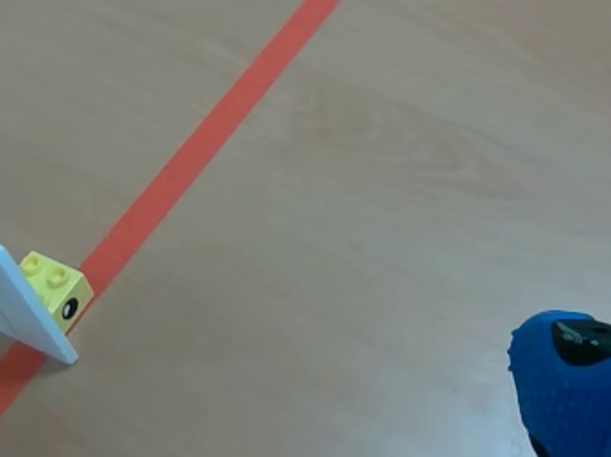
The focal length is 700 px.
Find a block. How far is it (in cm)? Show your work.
Location: (60, 285)
Endpoints: (39, 253), (79, 314)
Apparent size = √((79 - 39)² + (314 - 253)²) = 73 px
Real size ≈ 3.5 cm
Depth = focal length · real size / apparent size = 700 · 3.5 / 73 = 33.6 cm
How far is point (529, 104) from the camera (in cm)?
39.5
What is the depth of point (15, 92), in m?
0.421
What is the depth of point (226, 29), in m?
0.437
